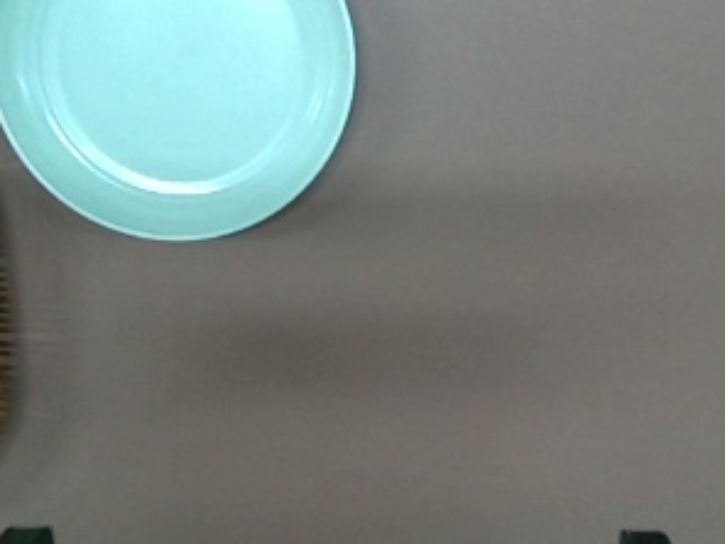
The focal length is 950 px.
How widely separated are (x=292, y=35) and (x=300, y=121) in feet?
0.157

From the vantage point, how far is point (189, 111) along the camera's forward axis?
21.13 inches

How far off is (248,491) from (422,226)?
0.651 feet

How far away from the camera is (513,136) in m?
0.544

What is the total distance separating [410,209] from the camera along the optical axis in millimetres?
556

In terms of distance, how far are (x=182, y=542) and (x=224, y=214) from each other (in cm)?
21.7

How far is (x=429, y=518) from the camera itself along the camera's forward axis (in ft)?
1.997

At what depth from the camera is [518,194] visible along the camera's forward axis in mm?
553

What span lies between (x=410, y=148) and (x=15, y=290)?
0.247 meters

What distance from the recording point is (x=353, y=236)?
560 millimetres

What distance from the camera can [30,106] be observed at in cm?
52.6

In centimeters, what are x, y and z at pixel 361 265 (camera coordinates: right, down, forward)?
(0.0, -0.4, 56.5)

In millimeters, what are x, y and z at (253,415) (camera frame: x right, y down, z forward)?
(-66, 86, 590)

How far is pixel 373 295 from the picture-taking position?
0.570 meters

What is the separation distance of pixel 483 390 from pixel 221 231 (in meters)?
0.187

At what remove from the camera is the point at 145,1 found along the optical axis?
52.0 centimetres

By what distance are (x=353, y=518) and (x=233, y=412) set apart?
102 millimetres

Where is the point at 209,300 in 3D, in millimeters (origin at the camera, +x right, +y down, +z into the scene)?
(-90, 16, 571)
